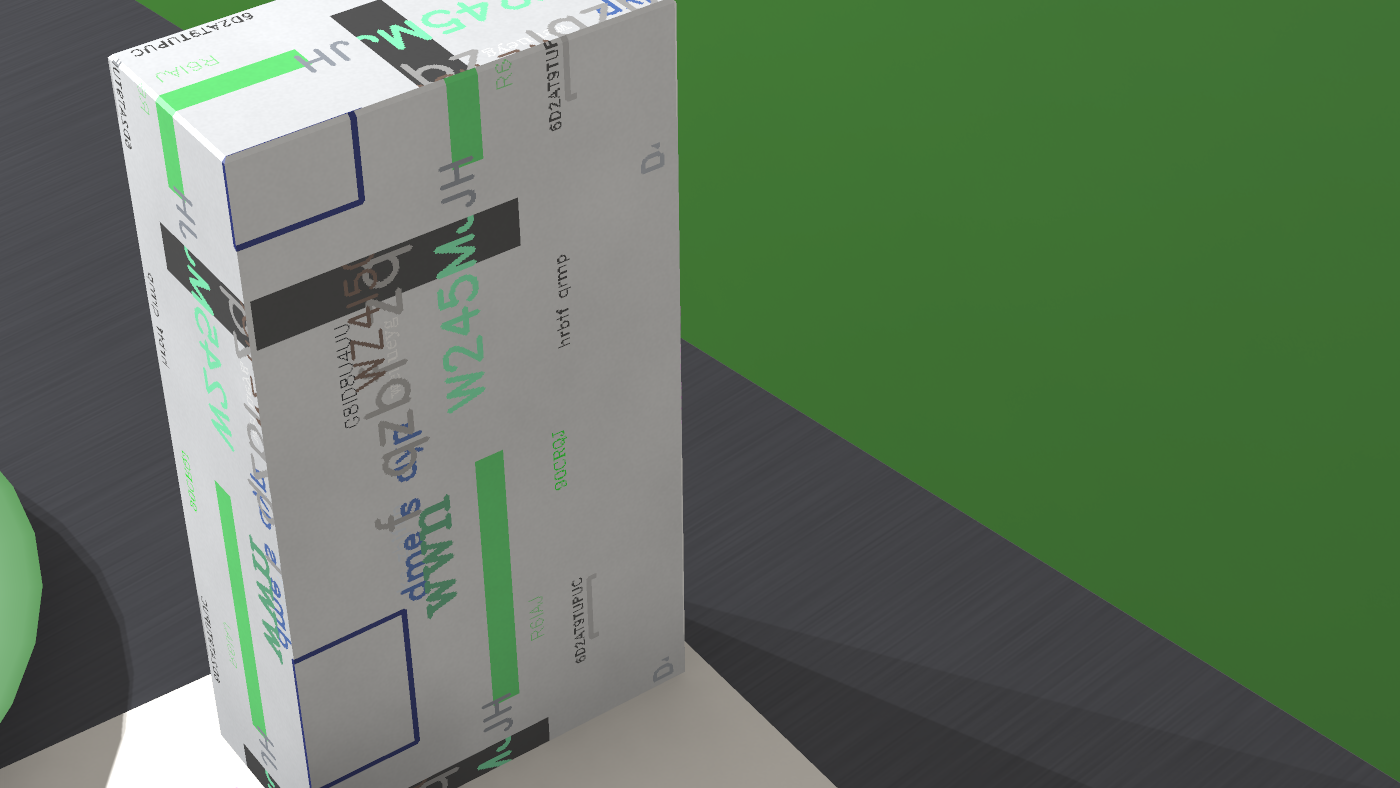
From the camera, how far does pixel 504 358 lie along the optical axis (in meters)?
0.490

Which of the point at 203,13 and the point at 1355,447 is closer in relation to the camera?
the point at 1355,447

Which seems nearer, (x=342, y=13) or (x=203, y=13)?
(x=342, y=13)

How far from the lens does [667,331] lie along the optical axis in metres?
0.513

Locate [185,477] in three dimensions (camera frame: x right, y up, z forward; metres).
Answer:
(-0.102, -0.017, 0.510)

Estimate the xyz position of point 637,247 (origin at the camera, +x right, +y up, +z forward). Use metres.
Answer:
(-0.012, 0.028, 0.496)

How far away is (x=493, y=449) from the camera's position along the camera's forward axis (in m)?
0.500

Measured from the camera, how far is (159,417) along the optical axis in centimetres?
64.9

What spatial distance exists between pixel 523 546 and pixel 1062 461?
0.269m

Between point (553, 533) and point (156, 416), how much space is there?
6.60 inches

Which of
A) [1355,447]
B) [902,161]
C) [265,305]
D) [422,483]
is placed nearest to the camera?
[265,305]

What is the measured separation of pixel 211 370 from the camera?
0.472 m

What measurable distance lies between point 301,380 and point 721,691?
14.8 cm

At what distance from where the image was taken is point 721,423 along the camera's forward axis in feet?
2.119

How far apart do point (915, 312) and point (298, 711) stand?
31.1 centimetres

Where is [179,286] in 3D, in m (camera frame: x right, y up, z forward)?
(-0.095, 0.020, 0.470)

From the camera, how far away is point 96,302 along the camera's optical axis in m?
0.689

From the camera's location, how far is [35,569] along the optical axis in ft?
1.898

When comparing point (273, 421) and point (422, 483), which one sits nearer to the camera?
point (273, 421)

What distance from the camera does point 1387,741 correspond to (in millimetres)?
698

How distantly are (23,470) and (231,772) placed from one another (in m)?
0.123

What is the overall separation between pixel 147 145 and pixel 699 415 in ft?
0.728

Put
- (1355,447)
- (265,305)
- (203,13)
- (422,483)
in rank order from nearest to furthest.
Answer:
(265,305) → (422,483) → (1355,447) → (203,13)
